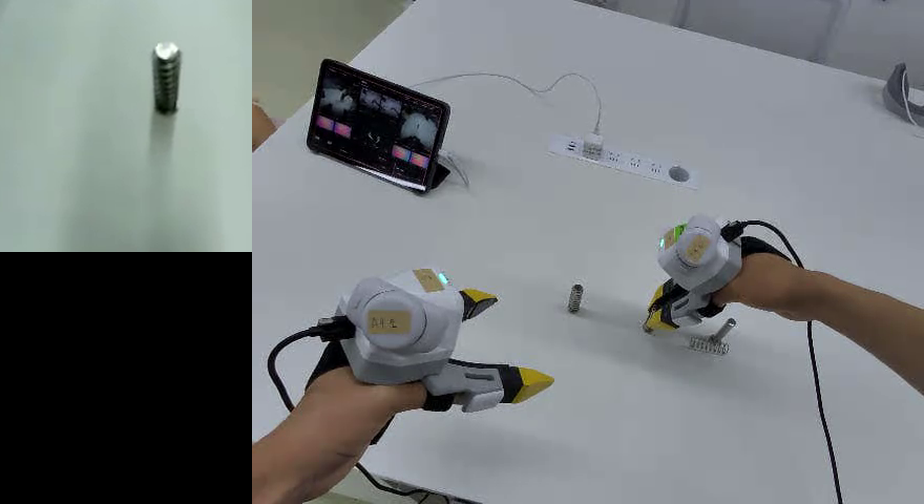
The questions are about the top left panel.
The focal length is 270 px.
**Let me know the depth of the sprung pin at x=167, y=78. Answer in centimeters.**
14.4 cm

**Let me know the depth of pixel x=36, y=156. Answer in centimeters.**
18.0 cm

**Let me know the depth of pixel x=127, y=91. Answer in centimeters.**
19.3 cm

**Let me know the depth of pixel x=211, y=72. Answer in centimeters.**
19.1 cm

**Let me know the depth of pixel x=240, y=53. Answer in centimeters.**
19.5 cm

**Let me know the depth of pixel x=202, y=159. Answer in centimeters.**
16.4 cm

